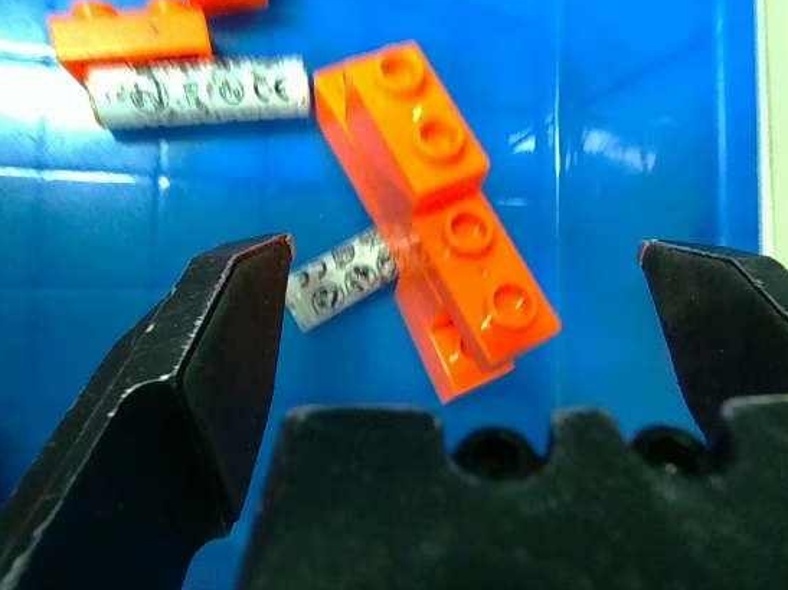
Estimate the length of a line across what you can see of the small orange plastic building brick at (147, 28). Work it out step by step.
Real span ≈ 3.1 cm
Edges: (53, 46), (203, 18)
Span in pixels = √((203 − 53)² + (46 − 18)²) = 153 px
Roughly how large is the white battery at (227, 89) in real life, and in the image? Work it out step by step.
Real span ≈ 4.6 cm
Edges: (90, 98), (309, 85)
Span in pixels = √((309 − 90)² + (98 − 85)²) = 219 px
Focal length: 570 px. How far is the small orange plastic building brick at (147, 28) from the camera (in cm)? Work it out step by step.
Depth = focal length × real span / span in pixels = 570 × 3.1 / 153 = 11.5 cm
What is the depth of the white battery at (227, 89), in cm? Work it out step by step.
Depth = focal length × real span / span in pixels = 570 × 4.6 / 219 = 12.0 cm
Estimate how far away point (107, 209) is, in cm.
12.7
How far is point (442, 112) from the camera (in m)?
0.111
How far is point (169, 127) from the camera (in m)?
0.133
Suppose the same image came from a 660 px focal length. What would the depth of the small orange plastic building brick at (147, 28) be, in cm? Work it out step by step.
Depth = focal length × real span / span in pixels = 660 × 3.1 / 153 = 13.4 cm
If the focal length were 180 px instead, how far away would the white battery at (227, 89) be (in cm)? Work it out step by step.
Depth = focal length × real span / span in pixels = 180 × 4.6 / 219 = 3.8 cm
